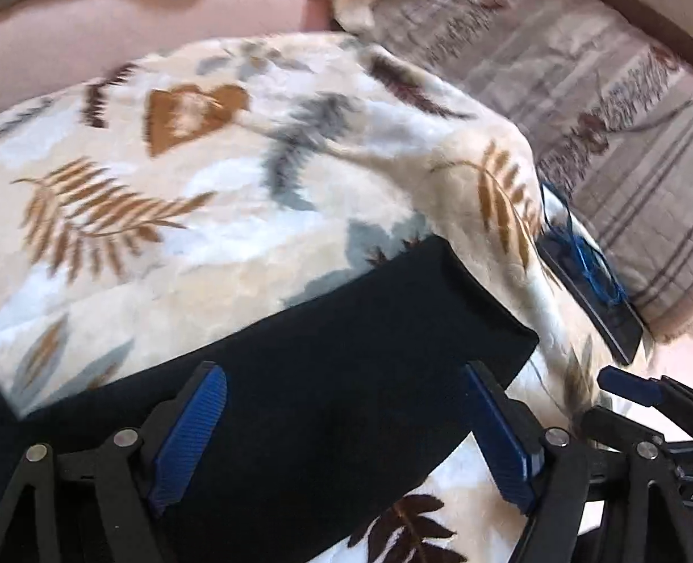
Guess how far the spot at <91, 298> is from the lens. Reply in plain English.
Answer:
Roughly 179 mm.
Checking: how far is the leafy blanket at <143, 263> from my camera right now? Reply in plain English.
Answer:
Its depth is about 198 mm.
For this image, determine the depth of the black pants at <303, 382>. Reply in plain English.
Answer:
Around 175 mm.
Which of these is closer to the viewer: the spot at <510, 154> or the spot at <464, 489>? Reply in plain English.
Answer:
Pretty sure it's the spot at <464, 489>.
